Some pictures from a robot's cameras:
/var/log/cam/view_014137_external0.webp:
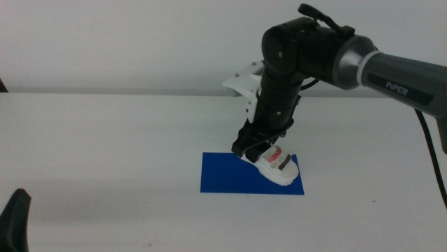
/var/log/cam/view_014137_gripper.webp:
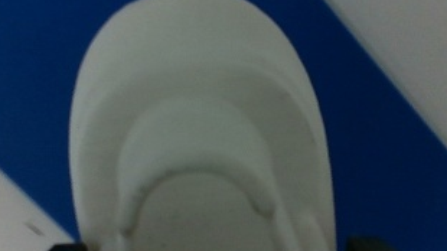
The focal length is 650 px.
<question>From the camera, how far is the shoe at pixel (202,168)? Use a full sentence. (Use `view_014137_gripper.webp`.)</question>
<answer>From the lens, the shoe at pixel (202,168) is about 11.6 centimeters away.</answer>
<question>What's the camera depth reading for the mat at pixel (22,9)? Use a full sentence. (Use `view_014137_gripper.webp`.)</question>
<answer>Relative to the camera, the mat at pixel (22,9) sits at a depth of 16.0 centimeters.</answer>
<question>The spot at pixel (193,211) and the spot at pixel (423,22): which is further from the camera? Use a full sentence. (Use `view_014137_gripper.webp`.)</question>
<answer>Of the spot at pixel (193,211) and the spot at pixel (423,22), the one with the larger depth is the spot at pixel (423,22).</answer>
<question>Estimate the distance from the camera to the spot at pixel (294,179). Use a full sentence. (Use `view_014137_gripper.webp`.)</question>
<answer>From where the picture was taken, the spot at pixel (294,179) is about 16.8 centimeters away.</answer>
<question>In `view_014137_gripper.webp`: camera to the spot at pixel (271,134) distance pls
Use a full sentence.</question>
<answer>The camera is separated from the spot at pixel (271,134) by 16.1 centimeters.</answer>
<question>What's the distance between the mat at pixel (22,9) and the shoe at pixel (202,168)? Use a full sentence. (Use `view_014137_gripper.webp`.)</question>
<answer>The 3D distance between the mat at pixel (22,9) and the shoe at pixel (202,168) comes to 7.3 centimeters.</answer>
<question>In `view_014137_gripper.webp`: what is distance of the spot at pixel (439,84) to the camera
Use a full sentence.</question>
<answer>From where the picture was taken, the spot at pixel (439,84) is about 17.6 centimeters away.</answer>
